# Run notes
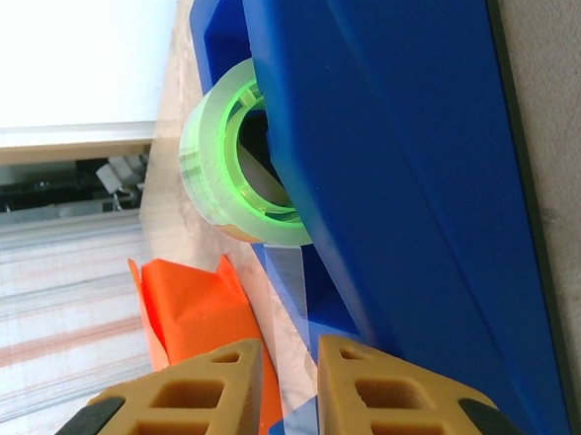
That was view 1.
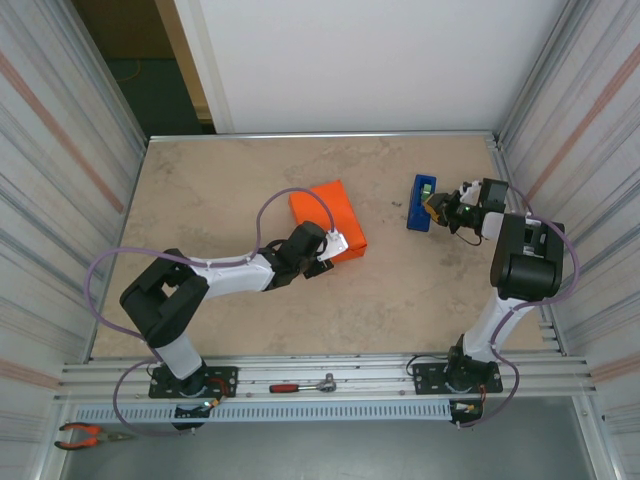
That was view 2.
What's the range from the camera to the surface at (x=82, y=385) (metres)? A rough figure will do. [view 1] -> 0.81
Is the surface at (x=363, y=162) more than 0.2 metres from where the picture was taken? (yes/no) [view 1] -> No.
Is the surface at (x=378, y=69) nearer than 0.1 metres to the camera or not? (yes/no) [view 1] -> Yes.
